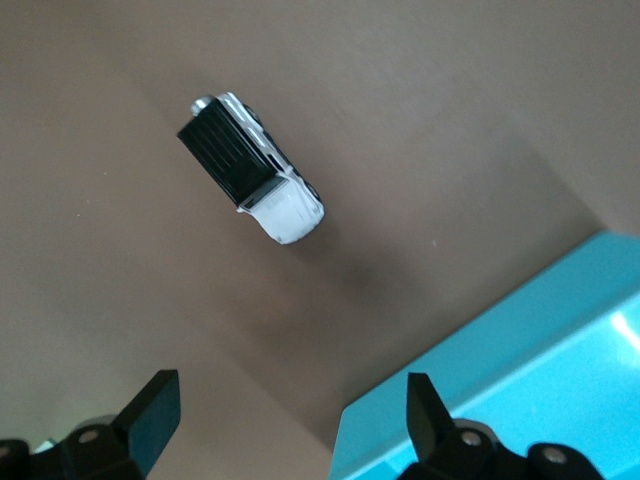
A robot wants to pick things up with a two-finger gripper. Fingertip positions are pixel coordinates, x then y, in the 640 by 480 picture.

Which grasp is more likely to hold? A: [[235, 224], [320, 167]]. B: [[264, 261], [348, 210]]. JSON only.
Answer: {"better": "A", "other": "slips"}

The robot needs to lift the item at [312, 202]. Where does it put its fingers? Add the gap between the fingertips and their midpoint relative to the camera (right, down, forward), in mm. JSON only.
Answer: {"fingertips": [[230, 204], [279, 130]], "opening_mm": 75, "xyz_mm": [-57, -61, 322]}

